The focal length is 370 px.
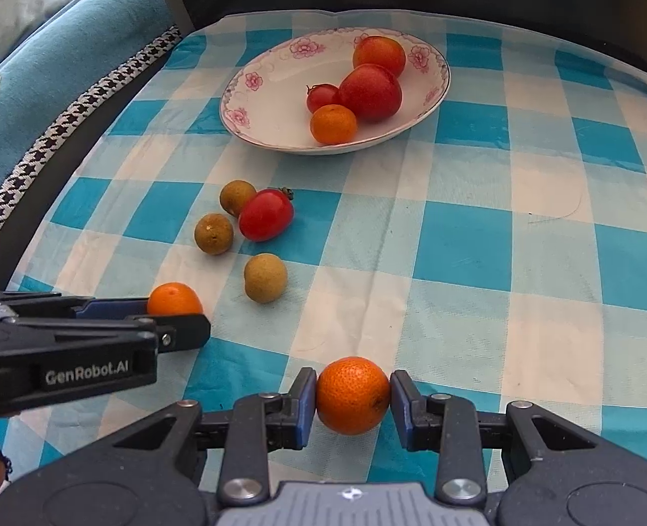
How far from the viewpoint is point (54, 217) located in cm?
30.0

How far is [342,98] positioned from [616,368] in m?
0.252

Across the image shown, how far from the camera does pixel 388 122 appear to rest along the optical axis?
26.2cm

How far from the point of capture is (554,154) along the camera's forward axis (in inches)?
8.92

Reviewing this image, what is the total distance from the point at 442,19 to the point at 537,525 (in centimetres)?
39.1

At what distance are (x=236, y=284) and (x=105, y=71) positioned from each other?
1.100 feet

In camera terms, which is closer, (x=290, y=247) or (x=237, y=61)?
(x=290, y=247)

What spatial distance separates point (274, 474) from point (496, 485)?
10.8 centimetres

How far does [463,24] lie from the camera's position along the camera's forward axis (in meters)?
0.293

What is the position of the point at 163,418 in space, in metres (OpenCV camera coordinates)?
(-0.040, 0.037, 0.080)

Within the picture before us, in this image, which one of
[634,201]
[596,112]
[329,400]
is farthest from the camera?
[596,112]

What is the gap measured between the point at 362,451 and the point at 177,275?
6.47 inches

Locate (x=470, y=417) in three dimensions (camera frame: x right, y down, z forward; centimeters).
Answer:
(3.5, 3.7, 7.9)

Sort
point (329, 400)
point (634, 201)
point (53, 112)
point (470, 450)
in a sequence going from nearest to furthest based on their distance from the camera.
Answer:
point (470, 450) < point (329, 400) < point (634, 201) < point (53, 112)

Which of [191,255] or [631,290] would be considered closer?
[631,290]

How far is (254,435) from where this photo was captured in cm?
7.4

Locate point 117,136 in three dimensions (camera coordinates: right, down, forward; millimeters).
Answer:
(-225, -141, 346)

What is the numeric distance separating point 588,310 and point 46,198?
46.8 cm

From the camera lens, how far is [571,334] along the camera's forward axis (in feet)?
0.537

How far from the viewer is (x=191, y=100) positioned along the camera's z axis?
0.354 meters

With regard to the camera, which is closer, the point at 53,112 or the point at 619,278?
the point at 619,278

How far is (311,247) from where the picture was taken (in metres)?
0.232

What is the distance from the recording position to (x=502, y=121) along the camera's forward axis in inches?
10.04
